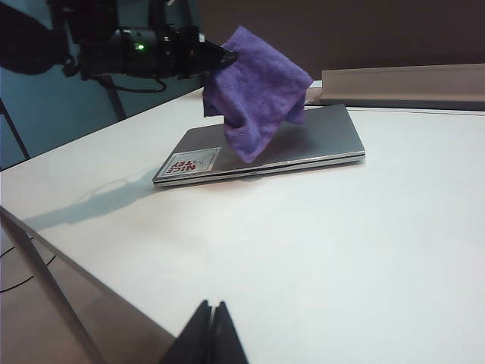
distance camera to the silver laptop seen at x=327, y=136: 55.0cm
